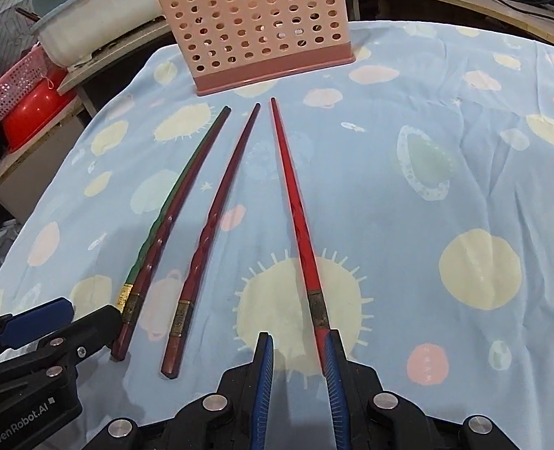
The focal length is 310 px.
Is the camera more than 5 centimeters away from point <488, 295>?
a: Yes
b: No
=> a
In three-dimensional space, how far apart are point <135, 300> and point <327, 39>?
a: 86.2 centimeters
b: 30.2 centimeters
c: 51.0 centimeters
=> b
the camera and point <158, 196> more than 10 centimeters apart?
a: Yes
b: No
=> a
